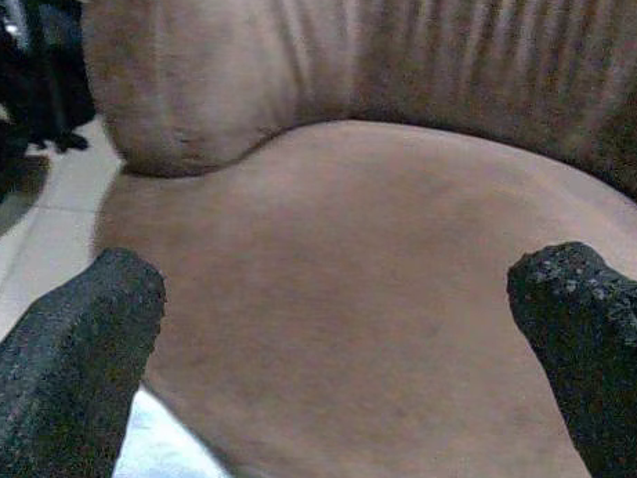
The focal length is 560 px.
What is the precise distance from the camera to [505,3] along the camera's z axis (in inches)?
26.21

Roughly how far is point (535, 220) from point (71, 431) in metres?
0.606

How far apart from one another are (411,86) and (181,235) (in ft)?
1.198

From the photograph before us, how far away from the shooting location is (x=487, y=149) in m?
0.725

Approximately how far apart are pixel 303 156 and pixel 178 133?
155mm

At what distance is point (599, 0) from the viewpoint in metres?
0.650

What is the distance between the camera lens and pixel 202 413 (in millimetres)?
433

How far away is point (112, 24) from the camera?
50.2 cm

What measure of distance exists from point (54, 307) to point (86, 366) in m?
0.010

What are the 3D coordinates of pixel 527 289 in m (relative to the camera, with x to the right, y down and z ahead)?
(0.037, 0.009, 0.101)

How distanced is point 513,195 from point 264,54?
0.321m

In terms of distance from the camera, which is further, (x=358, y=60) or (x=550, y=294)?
(x=358, y=60)

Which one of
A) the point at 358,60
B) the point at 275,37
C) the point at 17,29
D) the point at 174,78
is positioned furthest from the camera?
the point at 17,29

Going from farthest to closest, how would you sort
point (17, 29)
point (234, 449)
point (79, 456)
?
point (17, 29) → point (234, 449) → point (79, 456)

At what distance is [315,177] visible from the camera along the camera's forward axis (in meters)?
0.617

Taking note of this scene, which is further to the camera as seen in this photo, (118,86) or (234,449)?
(118,86)

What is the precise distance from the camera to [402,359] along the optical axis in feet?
1.481

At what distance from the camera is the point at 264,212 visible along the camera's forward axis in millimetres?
561

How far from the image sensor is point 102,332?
0.077m

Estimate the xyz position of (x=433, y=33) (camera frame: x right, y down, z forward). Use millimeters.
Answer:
(139, -251, 683)

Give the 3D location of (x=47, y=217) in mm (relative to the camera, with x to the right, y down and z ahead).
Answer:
(-512, -40, 1025)

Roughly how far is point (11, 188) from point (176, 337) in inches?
31.08

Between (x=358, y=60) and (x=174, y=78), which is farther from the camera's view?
(x=358, y=60)
